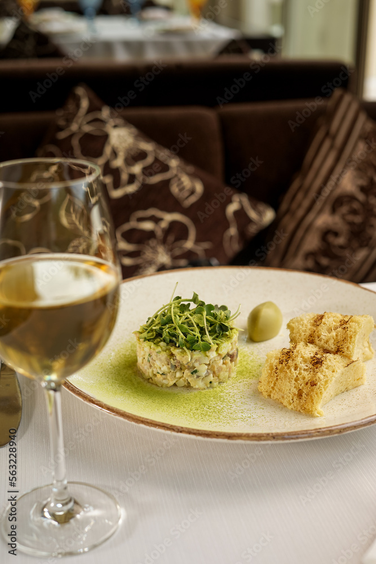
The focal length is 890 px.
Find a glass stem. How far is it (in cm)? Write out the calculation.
Position in the image: (57, 454)
Opposite edges: (54, 385), (61, 521)
Size in the image = √((61 - 54)² + (521 - 385)²) = 136 px
True size ≈ 8.4 cm
Depth = focal length × true size / size in the image = 890 × 8.4 / 136 = 55.0 cm
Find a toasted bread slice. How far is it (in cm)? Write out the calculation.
Position in the image: (308, 377)
Opposite edges: (260, 379), (364, 374)
Size in the image = √((364 - 260)² + (379 - 374)²) = 104 px
True size ≈ 7.5 cm
Depth = focal length × true size / size in the image = 890 × 7.5 / 104 = 64.2 cm
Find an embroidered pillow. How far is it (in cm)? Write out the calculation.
Position in the image: (154, 191)
Opposite edges: (58, 115), (235, 254)
Size in the image = √((235 - 58)² + (254 - 115)²) = 225 px
True size ≈ 33.7 cm
Depth = focal length × true size / size in the image = 890 × 33.7 / 225 = 133.3 cm
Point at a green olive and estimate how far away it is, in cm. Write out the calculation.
Position in the image: (264, 322)
Opposite edges: (255, 340), (274, 303)
Size in the image = √((274 - 255)² + (340 - 303)²) = 42 px
True size ≈ 3.5 cm
Depth = focal length × true size / size in the image = 890 × 3.5 / 42 = 74.2 cm
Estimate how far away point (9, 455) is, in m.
0.615
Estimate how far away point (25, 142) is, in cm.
136.1
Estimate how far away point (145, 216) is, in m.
1.312
